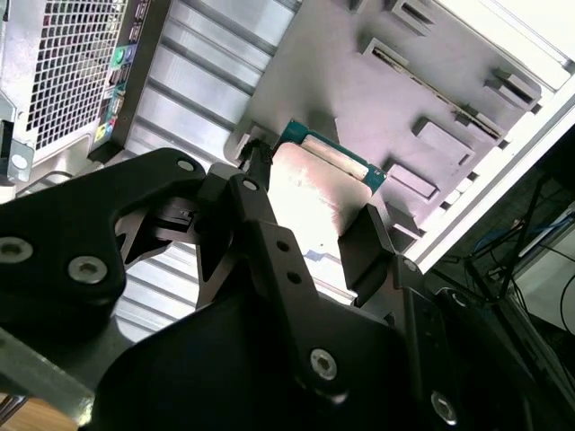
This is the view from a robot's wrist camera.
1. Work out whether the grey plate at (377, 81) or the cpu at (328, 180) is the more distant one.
That would be the grey plate.
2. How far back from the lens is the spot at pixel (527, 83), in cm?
Looks like 28.9 cm.
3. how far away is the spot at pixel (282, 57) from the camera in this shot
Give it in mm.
About 306 mm.
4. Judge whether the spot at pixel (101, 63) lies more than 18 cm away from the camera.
yes
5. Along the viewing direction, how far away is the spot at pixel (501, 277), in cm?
It's about 136.6 cm away.
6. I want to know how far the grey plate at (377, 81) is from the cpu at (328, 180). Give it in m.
It's about 0.207 m.
